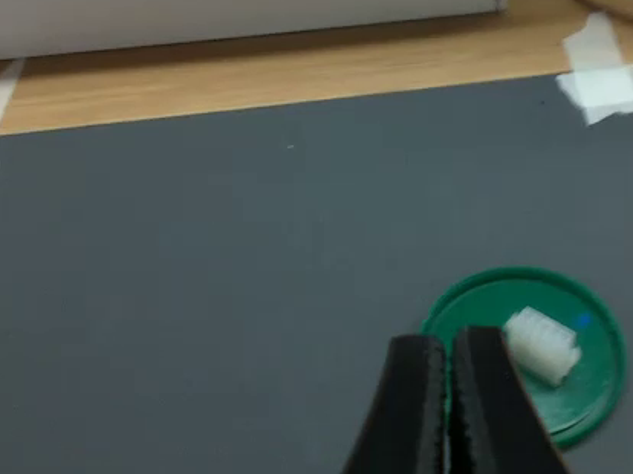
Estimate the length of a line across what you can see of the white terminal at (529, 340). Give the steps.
True span ~ 3.4 cm
Endpoints: (503, 326), (574, 366)
Apparent span = sqrt((574 - 503)**2 + (366 - 326)**2) = 81 px
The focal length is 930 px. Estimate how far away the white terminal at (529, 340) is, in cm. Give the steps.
Distance = focal length * true span / apparent span = 930 * 3.4 / 81 = 39.0 cm
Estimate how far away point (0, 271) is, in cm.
45.4
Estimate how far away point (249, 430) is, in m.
0.38
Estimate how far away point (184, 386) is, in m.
0.40
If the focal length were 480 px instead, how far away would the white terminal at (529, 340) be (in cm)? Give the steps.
Distance = focal length * true span / apparent span = 480 * 3.4 / 81 = 20.1 cm
